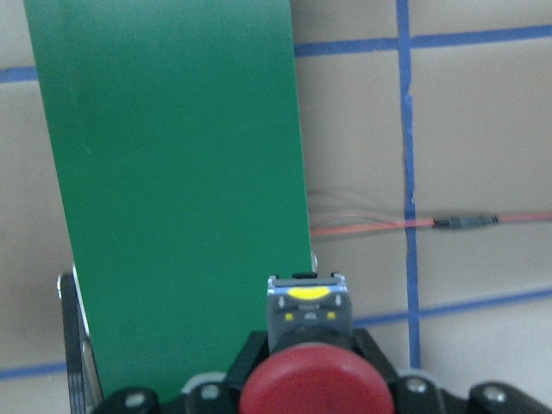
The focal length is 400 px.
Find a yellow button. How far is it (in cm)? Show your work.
Pixel: (315, 292)
Edges: (288, 293), (329, 293)
Apparent size = 329 - 288 = 41 px
Real size: about 1.5 cm
Distance from the camera = focal length * real size / apparent size = 400 * 1.5 / 41 = 14.6 cm
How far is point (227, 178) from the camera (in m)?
0.25
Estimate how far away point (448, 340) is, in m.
0.37
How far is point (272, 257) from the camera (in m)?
0.26
